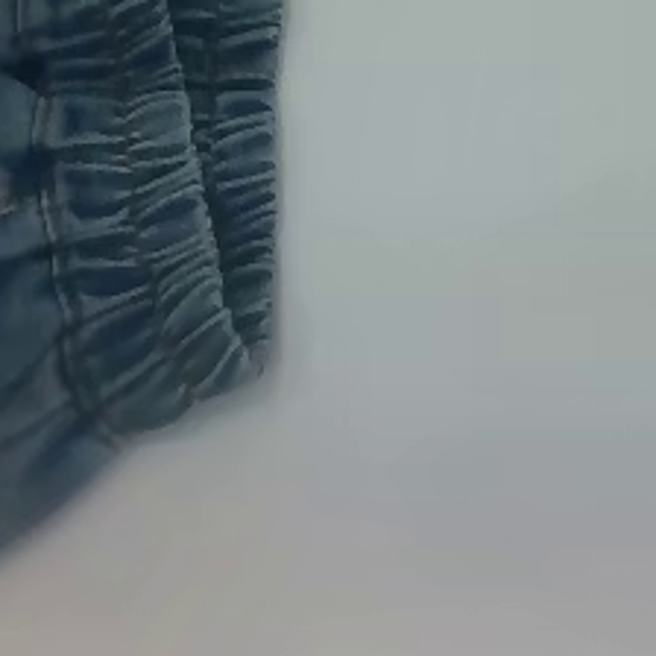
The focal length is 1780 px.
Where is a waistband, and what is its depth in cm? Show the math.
Location: (168, 98)
Edge pixels: (43, 71), (274, 84)
Apparent span = √((274 − 43)² + (84 − 71)²) = 231 px
Physical span ≈ 6.5 cm
Distance from the camera = focal length × physical span / apparent span = 1780 × 6.5 / 231 = 50.1 cm
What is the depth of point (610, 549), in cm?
42.7
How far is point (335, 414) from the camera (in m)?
0.45
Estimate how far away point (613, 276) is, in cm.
46.5
